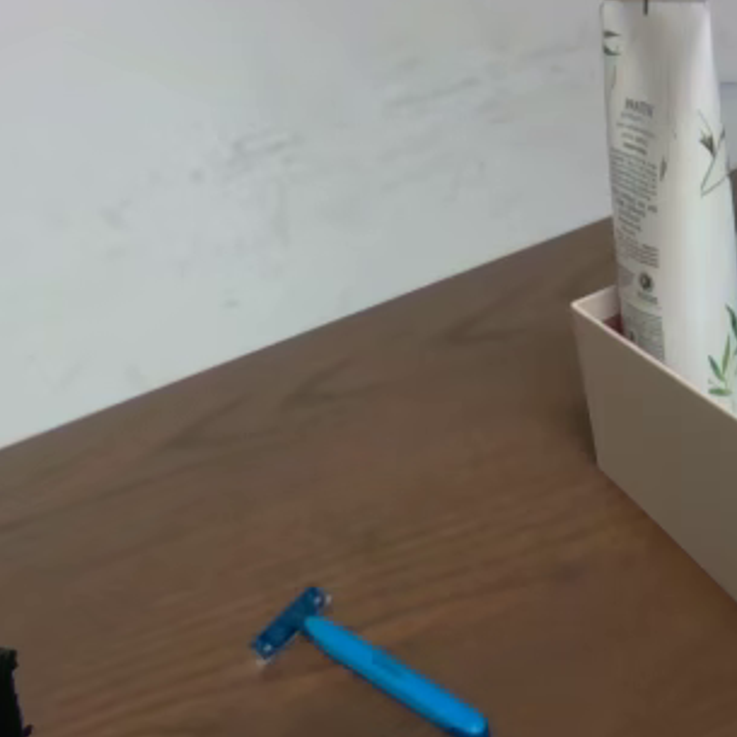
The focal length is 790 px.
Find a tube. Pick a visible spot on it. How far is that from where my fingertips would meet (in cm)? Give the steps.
Where the fingertips would meet: pixel (368, 682), depth ≈ 9.5 cm
Tube: pixel (675, 225), depth ≈ 29.1 cm
Ahead = object depth - fingertip depth = 29.1 - 9.5 = 19.6 cm
Right of the fingertips ≈ 11.2 cm
Down from the fingertips ≈ -10.0 cm
Straight-line distance = sqrt(ahead^2 + right^2 + down^2) = sqrt(19.6^2 + 11.2^2 + (-10.0)^2) = 24.7 cm
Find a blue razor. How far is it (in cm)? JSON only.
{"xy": [438, 706], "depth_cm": 28.3}
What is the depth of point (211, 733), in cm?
31.7
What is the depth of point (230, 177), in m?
0.564
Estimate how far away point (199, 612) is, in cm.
38.1
